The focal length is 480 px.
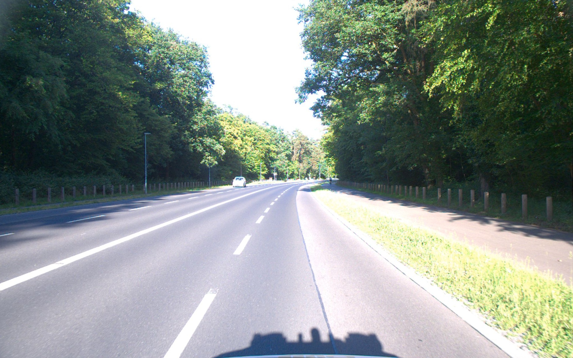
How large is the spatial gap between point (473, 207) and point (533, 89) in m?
5.49

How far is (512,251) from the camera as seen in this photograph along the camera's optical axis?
9971 mm

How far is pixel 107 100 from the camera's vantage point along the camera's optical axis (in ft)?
130

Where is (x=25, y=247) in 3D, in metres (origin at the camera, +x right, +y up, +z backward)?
(-5.58, -1.42, -10.13)

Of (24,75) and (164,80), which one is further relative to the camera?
(164,80)

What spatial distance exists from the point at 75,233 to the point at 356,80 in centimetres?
3123

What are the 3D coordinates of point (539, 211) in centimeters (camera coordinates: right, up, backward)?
(882, -119, -1715)

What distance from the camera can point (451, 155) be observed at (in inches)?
1430

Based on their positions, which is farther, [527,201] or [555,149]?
[527,201]

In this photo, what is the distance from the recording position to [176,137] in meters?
60.9

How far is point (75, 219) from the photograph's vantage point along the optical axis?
1609 cm

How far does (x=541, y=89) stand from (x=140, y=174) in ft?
128

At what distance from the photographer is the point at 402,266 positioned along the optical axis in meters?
8.49

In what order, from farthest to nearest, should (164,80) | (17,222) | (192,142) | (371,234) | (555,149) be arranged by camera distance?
1. (192,142)
2. (164,80)
3. (555,149)
4. (17,222)
5. (371,234)

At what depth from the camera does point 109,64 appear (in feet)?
127

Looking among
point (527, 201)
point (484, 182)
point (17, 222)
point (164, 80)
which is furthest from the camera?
point (164, 80)

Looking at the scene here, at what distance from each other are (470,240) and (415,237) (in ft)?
4.48

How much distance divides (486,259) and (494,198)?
551 inches

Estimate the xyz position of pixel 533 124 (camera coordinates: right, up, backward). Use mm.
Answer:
(9101, 1840, -18103)

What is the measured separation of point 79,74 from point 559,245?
109 feet

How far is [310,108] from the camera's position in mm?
38599

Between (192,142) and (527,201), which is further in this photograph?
(192,142)

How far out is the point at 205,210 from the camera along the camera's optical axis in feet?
71.4
